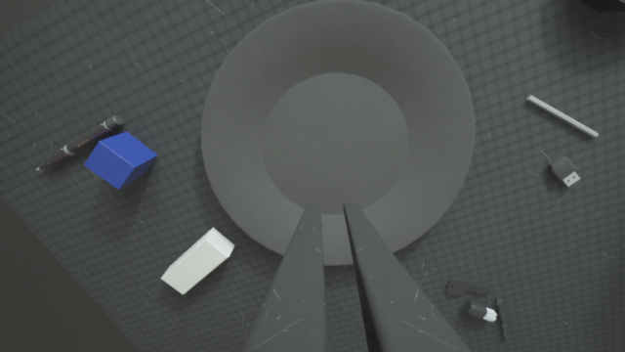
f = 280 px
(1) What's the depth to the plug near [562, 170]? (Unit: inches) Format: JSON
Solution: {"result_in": 10.3}
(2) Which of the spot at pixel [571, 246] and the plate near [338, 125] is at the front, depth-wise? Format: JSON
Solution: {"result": "plate near [338, 125]"}
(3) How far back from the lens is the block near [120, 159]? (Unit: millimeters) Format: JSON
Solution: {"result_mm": 239}
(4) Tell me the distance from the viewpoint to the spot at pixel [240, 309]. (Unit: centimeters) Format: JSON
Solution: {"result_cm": 34.8}
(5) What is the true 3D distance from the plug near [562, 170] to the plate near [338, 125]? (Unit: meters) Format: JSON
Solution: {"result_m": 0.216}
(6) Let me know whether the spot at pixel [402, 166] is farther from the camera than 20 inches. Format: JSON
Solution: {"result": false}
